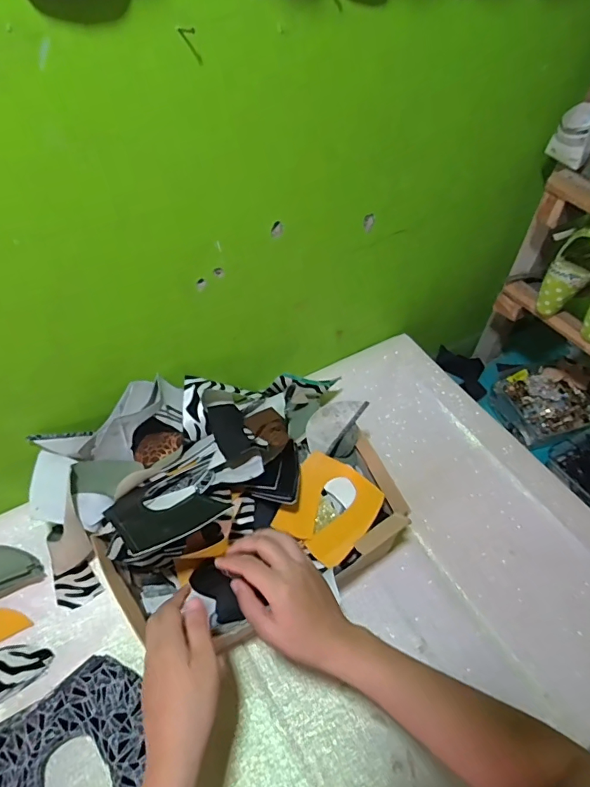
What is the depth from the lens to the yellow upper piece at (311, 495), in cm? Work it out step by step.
Edges: (355, 470), (301, 543)
True size parallel to the image plane ≈ 11.6 cm
Size in pixels = √((355 − 301)² + (543 − 470)²) = 91 px
Focal length ≈ 470 px
Depth = focal length × true size / size in pixels = 470 × 11.6 / 91 = 59.9 cm
